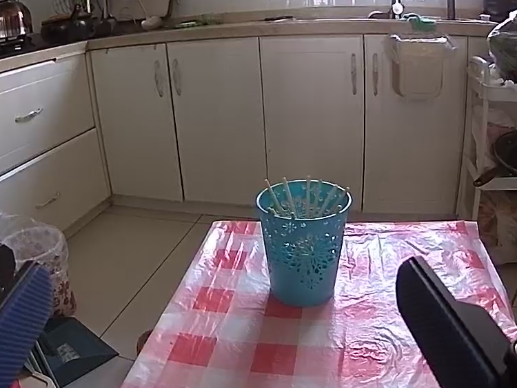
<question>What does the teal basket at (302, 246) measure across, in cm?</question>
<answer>11.6</answer>
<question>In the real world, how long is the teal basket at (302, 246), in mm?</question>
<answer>194</answer>
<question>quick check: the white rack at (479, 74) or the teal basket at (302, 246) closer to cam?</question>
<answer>teal basket</answer>
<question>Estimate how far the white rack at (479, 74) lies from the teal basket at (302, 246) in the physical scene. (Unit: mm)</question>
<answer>967</answer>
